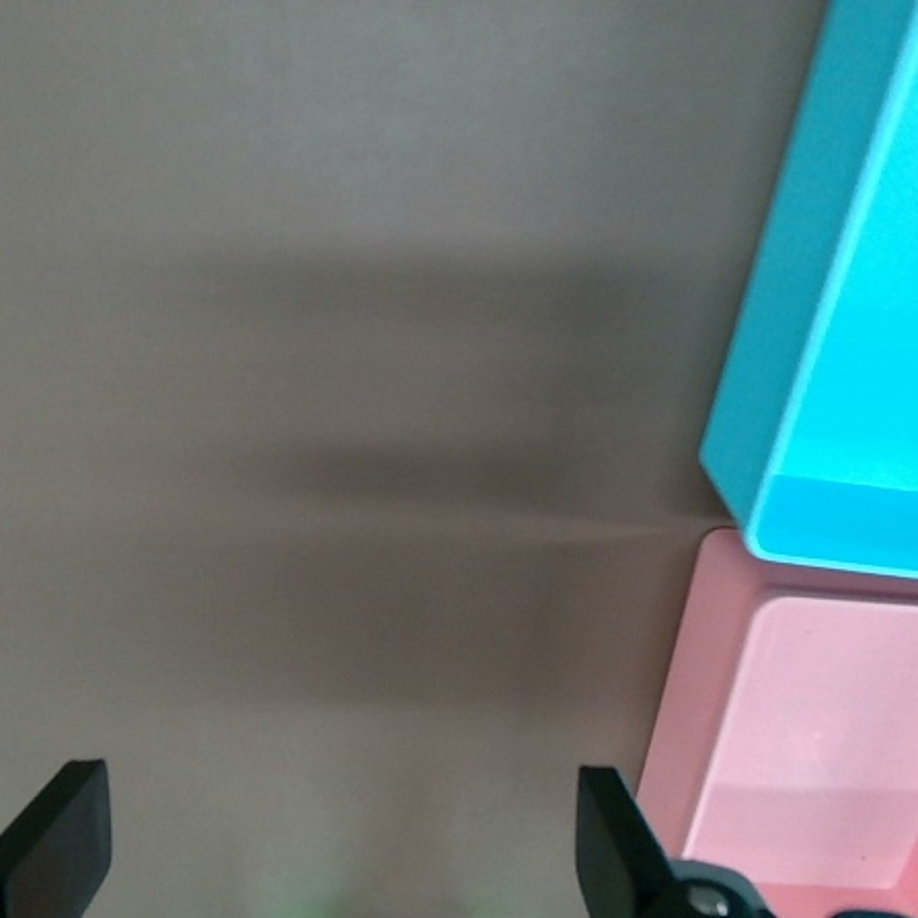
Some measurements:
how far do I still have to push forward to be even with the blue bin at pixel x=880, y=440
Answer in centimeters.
approx. 31.1 centimeters

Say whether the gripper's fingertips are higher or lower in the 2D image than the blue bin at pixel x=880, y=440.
lower

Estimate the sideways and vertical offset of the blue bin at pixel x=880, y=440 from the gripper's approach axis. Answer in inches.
right by 11.7 inches, up by 2.2 inches

